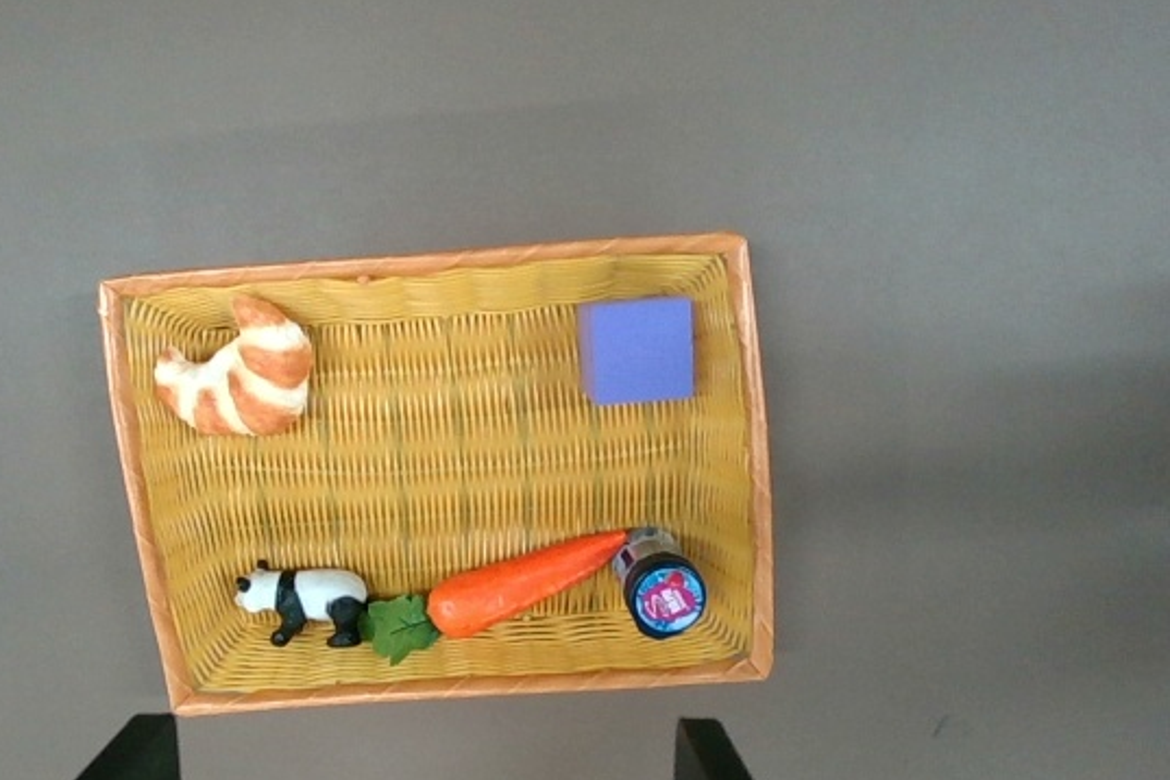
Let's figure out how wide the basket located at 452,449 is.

~27.9 cm

